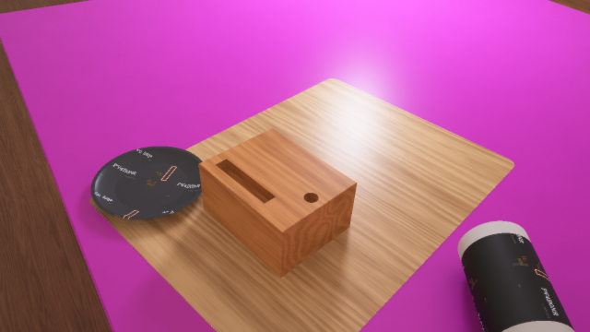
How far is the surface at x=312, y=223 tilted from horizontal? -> 90 degrees
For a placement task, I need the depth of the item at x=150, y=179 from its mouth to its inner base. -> 0.3 inches
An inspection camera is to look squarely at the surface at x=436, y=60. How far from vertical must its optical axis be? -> 0 degrees
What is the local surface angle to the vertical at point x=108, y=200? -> 69 degrees
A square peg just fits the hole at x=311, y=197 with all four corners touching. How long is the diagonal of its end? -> 0.6 inches
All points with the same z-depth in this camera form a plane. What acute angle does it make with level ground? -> 51 degrees
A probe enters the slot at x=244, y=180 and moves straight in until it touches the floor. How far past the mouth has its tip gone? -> 0.5 inches
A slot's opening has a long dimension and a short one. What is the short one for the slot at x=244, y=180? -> 0.6 inches
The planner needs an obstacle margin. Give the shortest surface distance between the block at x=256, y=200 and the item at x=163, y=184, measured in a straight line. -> 0.4 inches
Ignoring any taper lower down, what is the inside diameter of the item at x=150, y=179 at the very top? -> 4.8 inches
